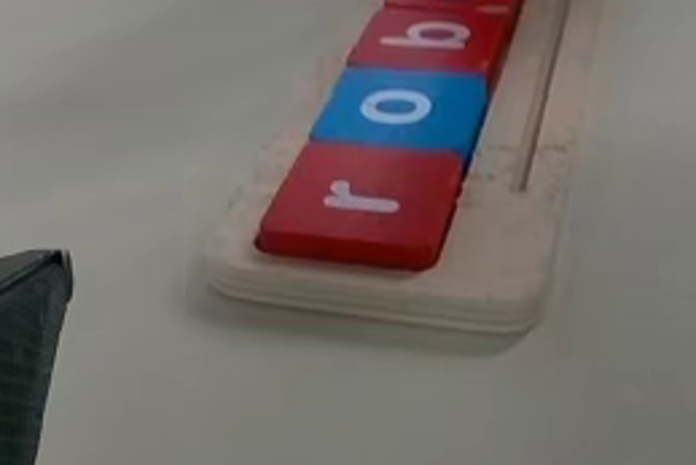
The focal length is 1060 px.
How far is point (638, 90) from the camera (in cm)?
25.1
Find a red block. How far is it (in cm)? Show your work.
Position in the image: (369, 208)
Edges: (276, 197), (453, 214)
Size in the image = √((453 − 276)² + (214 − 197)²) = 178 px
True size ≈ 3.5 cm
Depth = focal length × true size ÷ size in the image = 1060 × 3.5 ÷ 178 = 20.8 cm
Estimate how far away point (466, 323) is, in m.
0.190
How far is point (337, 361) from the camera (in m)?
0.189
